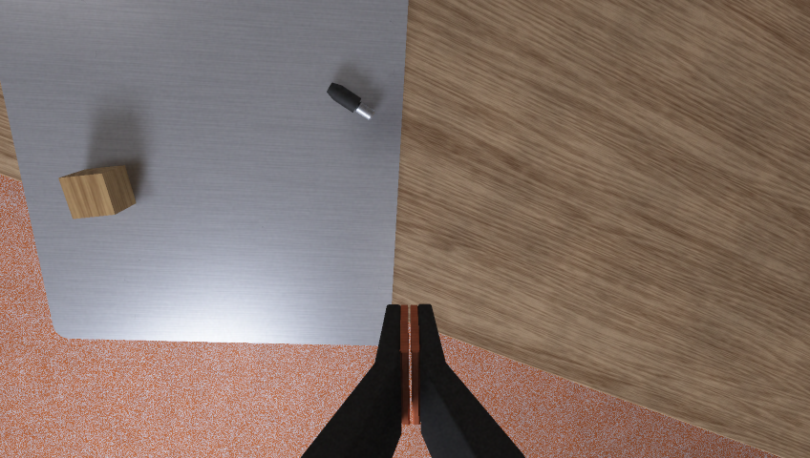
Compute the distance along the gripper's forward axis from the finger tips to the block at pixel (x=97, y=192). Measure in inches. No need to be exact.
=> That'd be 8in.
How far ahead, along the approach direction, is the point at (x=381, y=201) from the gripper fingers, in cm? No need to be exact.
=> That'd be 24cm.
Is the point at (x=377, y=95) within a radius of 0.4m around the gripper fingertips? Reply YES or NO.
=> YES.
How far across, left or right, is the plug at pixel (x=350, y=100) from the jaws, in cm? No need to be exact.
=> 4cm left, roughly.
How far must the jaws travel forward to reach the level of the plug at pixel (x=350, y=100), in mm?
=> 234mm along the approach axis.
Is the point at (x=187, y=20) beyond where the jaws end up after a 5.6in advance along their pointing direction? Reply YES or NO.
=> YES.
